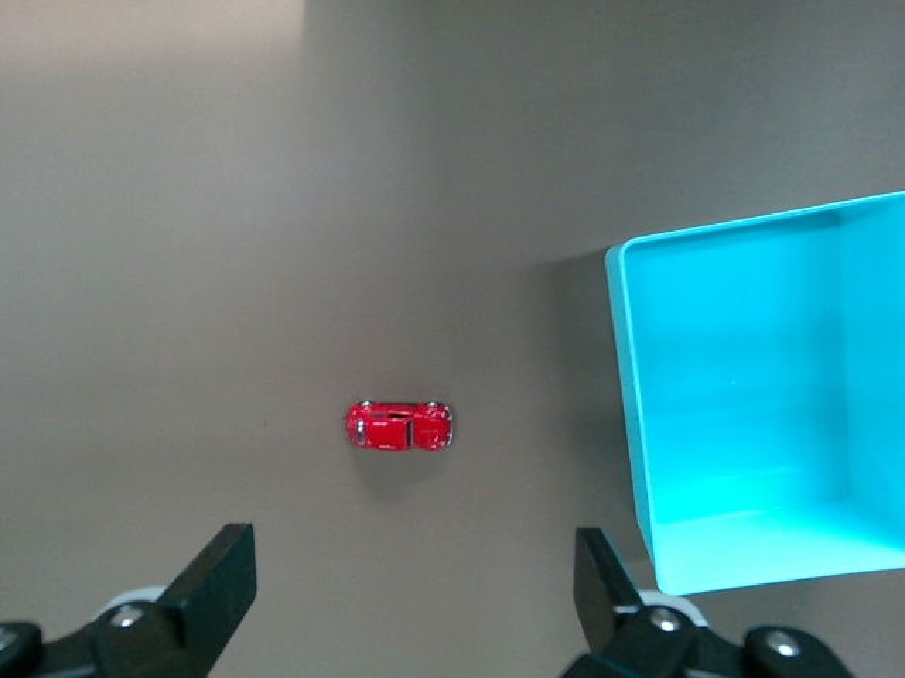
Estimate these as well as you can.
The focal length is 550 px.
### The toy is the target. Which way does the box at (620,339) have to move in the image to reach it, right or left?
Left

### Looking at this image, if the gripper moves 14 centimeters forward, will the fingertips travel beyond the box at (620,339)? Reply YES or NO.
NO

